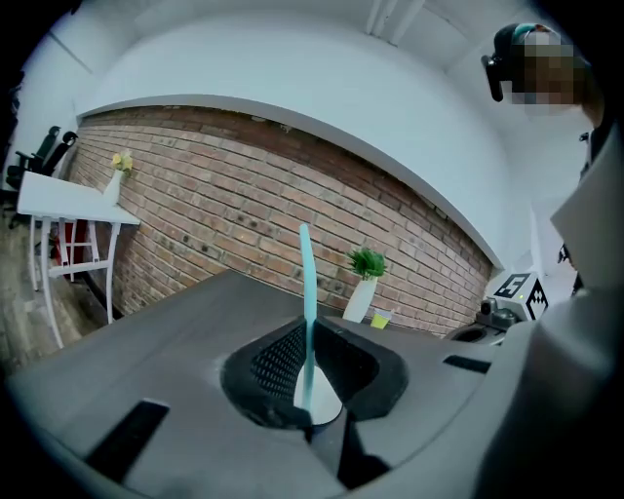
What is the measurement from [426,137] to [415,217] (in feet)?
1.393

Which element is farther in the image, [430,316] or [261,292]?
[430,316]

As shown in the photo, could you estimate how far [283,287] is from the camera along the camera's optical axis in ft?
2.012

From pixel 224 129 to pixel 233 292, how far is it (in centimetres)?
77.0

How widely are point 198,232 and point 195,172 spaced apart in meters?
0.291

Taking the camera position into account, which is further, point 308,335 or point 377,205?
point 377,205

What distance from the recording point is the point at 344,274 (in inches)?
25.42

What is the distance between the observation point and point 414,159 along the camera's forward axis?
0.519m

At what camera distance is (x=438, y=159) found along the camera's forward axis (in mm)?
534

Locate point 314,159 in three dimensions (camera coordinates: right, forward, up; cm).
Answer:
(1.2, 61.2, 39.8)

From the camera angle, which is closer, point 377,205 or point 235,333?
point 235,333

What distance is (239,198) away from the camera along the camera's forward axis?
580 millimetres

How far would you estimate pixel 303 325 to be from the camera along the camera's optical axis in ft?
0.320

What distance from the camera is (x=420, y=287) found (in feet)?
2.317

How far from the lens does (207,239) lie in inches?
22.30

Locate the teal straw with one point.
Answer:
(307, 284)

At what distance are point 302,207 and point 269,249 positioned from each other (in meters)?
0.230

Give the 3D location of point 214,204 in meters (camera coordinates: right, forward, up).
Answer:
(-0.431, 0.566, 0.187)
